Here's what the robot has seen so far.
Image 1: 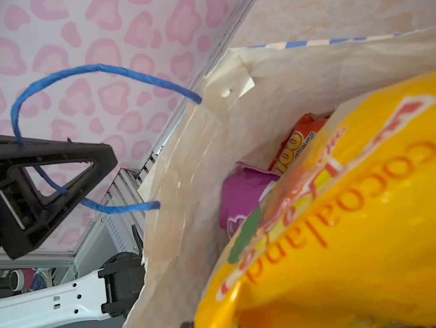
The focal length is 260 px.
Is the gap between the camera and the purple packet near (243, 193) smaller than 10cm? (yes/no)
no
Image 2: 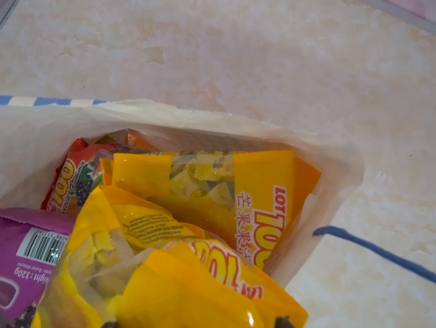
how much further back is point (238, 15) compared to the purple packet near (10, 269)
About 25.5cm.
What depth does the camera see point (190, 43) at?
The depth is 43.0cm.
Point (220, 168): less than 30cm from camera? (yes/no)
yes
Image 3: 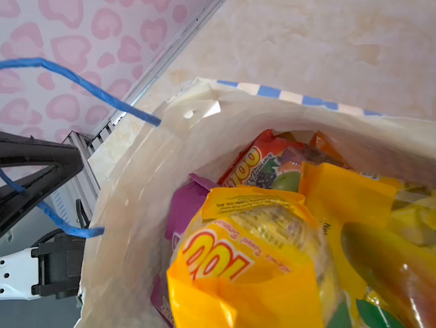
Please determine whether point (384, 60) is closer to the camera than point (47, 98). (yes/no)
yes
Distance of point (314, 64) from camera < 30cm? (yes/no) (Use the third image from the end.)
yes
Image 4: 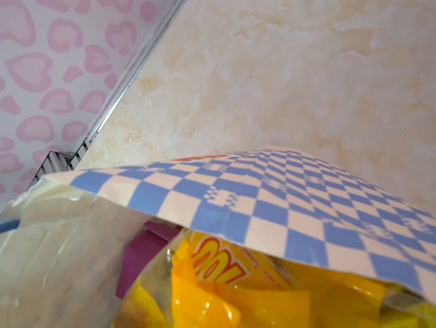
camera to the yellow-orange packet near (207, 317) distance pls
Approximately 7.2cm.
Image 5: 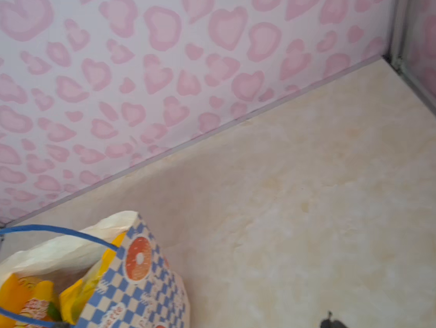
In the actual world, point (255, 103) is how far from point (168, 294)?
Somewhere around 45.8cm.
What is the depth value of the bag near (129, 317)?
Around 26.0cm.
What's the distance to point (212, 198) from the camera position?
It's 54.8cm away.
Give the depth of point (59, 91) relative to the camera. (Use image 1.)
Close to 49.5cm.
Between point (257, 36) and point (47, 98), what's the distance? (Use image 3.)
Approximately 43.1cm.
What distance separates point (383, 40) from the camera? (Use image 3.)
39.6cm from the camera.
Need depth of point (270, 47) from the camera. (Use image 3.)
Looks like 46.0cm.
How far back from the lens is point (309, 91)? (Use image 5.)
Close to 60.6cm.
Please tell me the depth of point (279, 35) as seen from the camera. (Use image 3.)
Approximately 46.0cm.
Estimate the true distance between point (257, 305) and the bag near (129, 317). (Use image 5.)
It comes to 22.4cm.
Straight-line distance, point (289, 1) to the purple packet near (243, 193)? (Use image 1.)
Just about 41.2cm.
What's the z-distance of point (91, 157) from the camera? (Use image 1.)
Somewhere near 17.3cm.
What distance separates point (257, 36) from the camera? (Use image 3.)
The depth is 47.6cm.
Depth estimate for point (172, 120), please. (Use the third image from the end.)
About 17.4cm from the camera.
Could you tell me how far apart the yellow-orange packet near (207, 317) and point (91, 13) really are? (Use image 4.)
roughly 52.6cm
